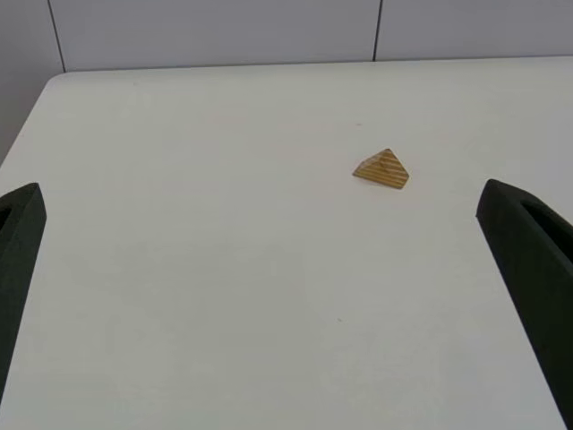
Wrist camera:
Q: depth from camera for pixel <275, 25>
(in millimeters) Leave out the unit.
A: 701
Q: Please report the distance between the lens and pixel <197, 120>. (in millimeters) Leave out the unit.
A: 623
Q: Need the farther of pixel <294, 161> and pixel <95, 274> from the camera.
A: pixel <294, 161>
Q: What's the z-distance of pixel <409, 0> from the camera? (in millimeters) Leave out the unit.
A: 700
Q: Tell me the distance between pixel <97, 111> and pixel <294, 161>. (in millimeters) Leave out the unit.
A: 239
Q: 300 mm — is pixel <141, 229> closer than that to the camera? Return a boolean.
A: False
